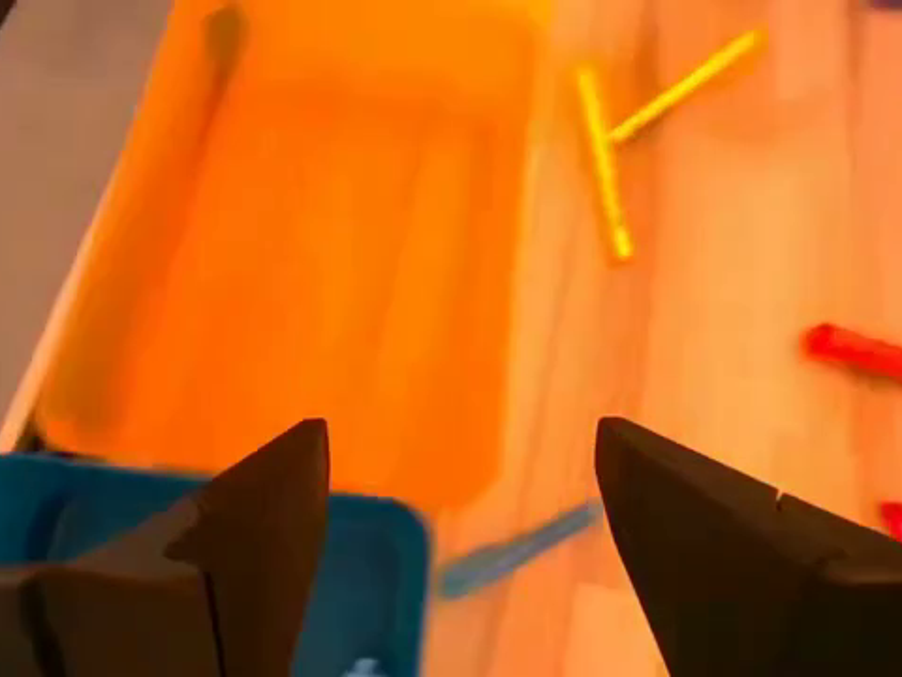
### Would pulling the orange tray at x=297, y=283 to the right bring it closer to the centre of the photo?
yes

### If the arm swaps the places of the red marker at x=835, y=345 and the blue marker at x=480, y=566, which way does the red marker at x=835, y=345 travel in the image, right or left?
left

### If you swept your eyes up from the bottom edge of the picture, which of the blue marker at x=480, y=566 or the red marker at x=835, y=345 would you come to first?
the blue marker

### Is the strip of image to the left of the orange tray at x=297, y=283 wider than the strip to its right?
no

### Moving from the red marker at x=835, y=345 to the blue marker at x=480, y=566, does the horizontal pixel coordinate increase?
no

